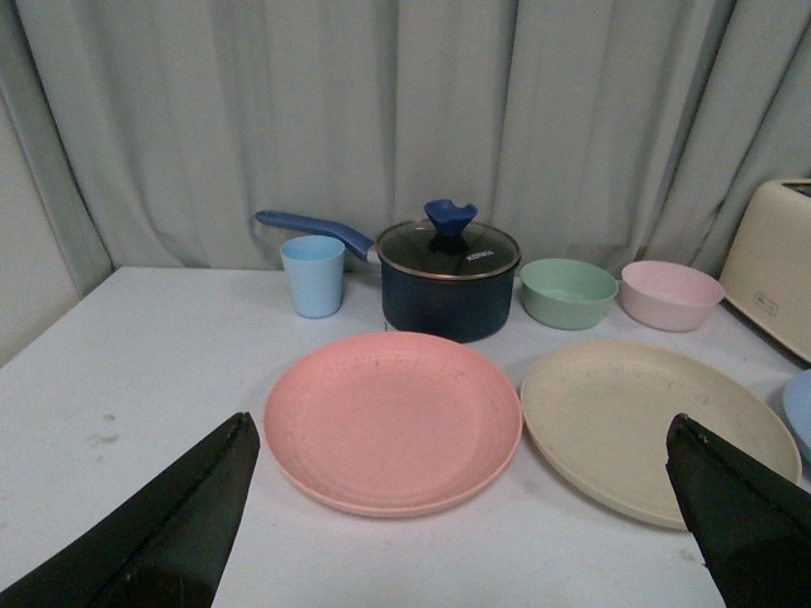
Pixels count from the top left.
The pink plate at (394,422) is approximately 21.7 centimetres in width.
